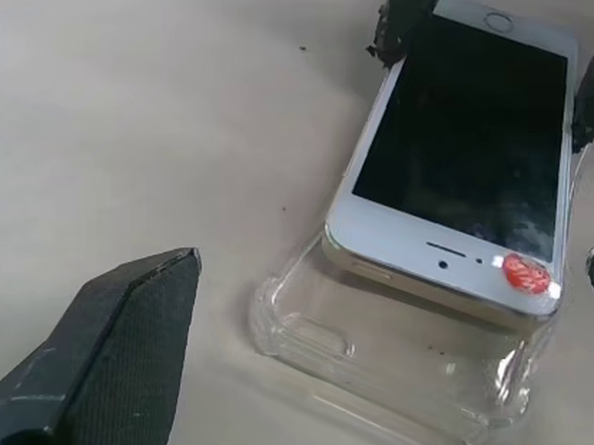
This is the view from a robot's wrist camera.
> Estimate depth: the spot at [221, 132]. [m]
Roughly 0.158 metres.
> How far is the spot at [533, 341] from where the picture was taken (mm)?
122 millimetres, roughly.
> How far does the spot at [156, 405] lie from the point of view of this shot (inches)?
It's about 3.3 inches away.
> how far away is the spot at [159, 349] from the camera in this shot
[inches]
About 3.3 inches.
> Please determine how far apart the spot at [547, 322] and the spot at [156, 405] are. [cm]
Close to 8.7 centimetres.
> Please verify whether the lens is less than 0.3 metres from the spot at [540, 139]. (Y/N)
Y
